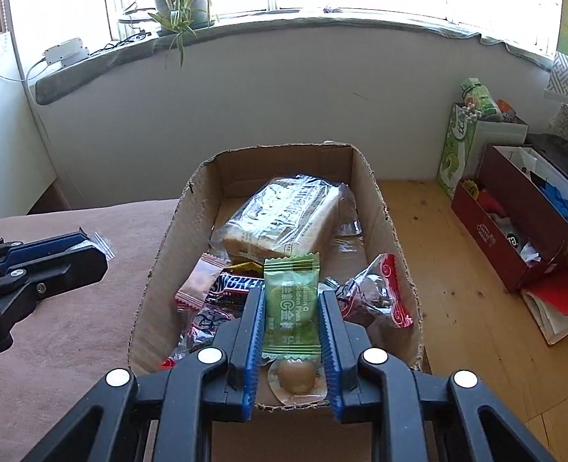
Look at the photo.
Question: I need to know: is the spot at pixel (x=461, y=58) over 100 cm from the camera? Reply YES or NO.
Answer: NO

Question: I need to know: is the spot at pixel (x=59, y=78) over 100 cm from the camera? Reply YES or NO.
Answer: NO

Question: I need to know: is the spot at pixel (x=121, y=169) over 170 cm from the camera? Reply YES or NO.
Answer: NO

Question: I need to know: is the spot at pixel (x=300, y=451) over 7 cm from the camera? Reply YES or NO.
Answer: YES

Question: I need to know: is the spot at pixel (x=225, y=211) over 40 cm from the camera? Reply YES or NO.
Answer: NO

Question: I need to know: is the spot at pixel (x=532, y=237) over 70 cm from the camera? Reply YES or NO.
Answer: NO

